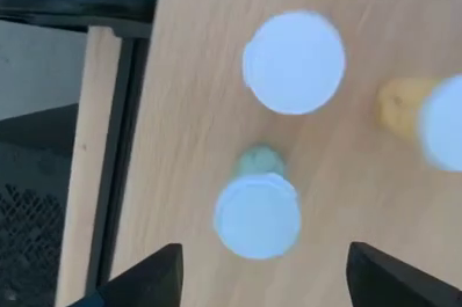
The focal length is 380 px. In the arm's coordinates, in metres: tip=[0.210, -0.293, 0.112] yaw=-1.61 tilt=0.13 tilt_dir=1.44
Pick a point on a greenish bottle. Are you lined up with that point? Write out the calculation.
Greenish bottle: at (259, 212)
Spot straight below the gripper: (268, 247)
Gap right in the picture: about -0.003 m
Gap up in the picture: about 0.012 m
Picture right, in the arm's axes = (cos(yaw), sin(yaw)) = (cos(-1.61), sin(-1.61)) = (-0.039, -0.999)
Picture up, in the arm's axes = (-sin(yaw), cos(yaw)) = (0.999, -0.039)
Move = gap right * picture right + gap up * picture up = -0.003 * (-0.039, -0.999) + 0.012 * (0.999, -0.039) = (0.012, 0.003) m
New position = tip + move = (0.210, -0.293) + (0.012, 0.003) = (0.222, -0.290) m
Length of the move = sqrt(0.012^2 + 0.003^2) = 0.012 m
Lined up (within 0.02 m)? 0.012 < 0.02, so yes
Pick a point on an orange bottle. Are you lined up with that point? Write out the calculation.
Orange bottle: at (454, 121)
Spot straight below the gripper: (268, 247)
Gap right in the picture: about 0.048 m
Gap up in the picture: about 0.040 m
Picture right, in the arm's axes = (cos(yaw), sin(yaw)) = (cos(-1.61), sin(-1.61)) = (-0.039, -0.999)
Picture up, in the arm's axes = (-sin(yaw), cos(yaw)) = (0.999, -0.039)
Move = gap right * picture right + gap up * picture up = 0.048 * (-0.039, -0.999) + 0.040 * (0.999, -0.039) = (0.038, -0.050) m
New position = tip + move = (0.210, -0.293) + (0.038, -0.050) = (0.248, -0.343) m
Length of the move = sqrt(0.038^2 + (-0.050)^2) = 0.063 m
Lined up (within 0.02 m)? 0.063 >= 0.02, so no
